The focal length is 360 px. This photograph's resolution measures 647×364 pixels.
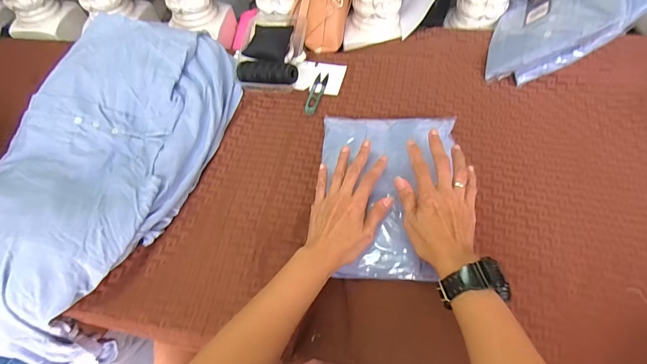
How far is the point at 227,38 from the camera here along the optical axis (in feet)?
2.811

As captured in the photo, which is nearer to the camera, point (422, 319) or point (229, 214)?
point (422, 319)

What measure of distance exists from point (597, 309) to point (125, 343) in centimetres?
87.5

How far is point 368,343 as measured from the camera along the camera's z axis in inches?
17.24

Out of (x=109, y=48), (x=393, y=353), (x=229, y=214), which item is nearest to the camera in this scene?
(x=393, y=353)

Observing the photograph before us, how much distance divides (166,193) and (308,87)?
316mm

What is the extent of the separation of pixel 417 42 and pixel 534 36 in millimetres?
203

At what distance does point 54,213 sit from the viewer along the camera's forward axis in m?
0.465

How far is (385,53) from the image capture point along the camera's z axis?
69.2cm

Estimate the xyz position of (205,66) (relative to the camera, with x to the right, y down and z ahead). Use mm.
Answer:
(-208, -203, 628)

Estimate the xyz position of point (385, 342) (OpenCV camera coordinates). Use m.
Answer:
(0.076, 0.196, 0.437)

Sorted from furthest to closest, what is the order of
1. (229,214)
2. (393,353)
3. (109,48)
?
(109,48) > (229,214) > (393,353)

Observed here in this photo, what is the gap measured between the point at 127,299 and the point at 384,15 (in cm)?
66.5

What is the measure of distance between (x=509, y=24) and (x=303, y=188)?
483mm

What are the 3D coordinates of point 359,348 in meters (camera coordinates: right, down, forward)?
(0.044, 0.203, 0.436)

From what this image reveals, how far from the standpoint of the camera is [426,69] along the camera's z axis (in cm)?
66.3

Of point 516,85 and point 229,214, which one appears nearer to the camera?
point 229,214

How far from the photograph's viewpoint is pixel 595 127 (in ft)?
1.876

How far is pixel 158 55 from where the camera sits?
2.018 feet

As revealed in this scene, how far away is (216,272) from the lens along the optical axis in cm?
49.9

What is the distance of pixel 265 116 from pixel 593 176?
0.531m

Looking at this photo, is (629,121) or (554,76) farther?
(554,76)

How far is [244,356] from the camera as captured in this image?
0.335 metres
